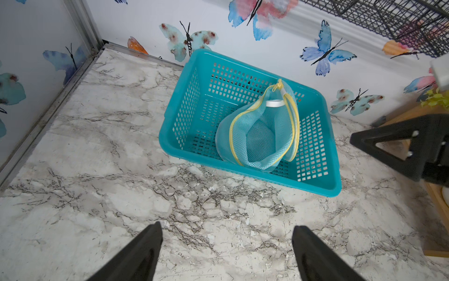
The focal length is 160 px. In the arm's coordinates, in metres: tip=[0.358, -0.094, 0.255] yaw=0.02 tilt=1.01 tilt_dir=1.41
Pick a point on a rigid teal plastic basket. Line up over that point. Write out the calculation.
Rigid teal plastic basket: pixel (220, 83)
Going straight down, the gripper lands at: (191, 236)
Gap right in the picture ≈ 0.037 m
Gap up in the picture ≈ 0.331 m
Picture right, in the arm's axes = (cos(yaw), sin(yaw)) = (cos(0.02), sin(0.02)) = (1.000, 0.020)
Picture up, in the arm's axes = (-sin(yaw), cos(yaw)) = (-0.020, 1.000)
Move = gap right × picture right + gap up × picture up = 0.037 × (1.000, 0.020) + 0.331 × (-0.020, 1.000) = (0.030, 0.332) m
Goal = tip + move = (0.358, -0.094) + (0.030, 0.332) = (0.388, 0.238) m
Distance to move = √(0.030² + 0.332²) = 0.333 m
Lined up before moving (within 0.02 m)? 0.333 ≥ 0.02, so no
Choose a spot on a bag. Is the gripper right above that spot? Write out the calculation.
Bag: pixel (258, 133)
Going straight down, the gripper lands at: (191, 236)
Gap right in the picture ≈ 0.151 m
Gap up in the picture ≈ 0.227 m
Picture right, in the arm's axes = (cos(yaw), sin(yaw)) = (cos(0.02), sin(0.02)) = (1.000, 0.020)
Picture up, in the arm's axes = (-sin(yaw), cos(yaw)) = (-0.020, 1.000)
Move = gap right × picture right + gap up × picture up = 0.151 × (1.000, 0.020) + 0.227 × (-0.020, 1.000) = (0.146, 0.230) m
Goal = tip + move = (0.358, -0.094) + (0.146, 0.230) = (0.504, 0.136) m
Distance to move = √(0.146² + 0.230²) = 0.272 m
Lined up (within 0.02 m)? 0.272 ≥ 0.02, so no
